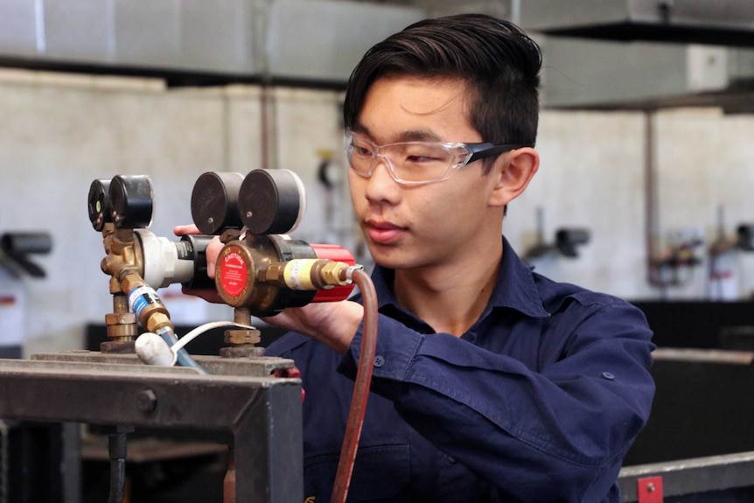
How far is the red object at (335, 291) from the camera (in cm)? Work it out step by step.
Opposite edges: (332, 244), (332, 301)
True size ≈ 5.6 cm
Size in pixels = 301 - 244 = 57 px
Focal length ≈ 1820 px
Depth = focal length · true size / size in pixels = 1820 · 5.6 / 57 = 178.8 cm
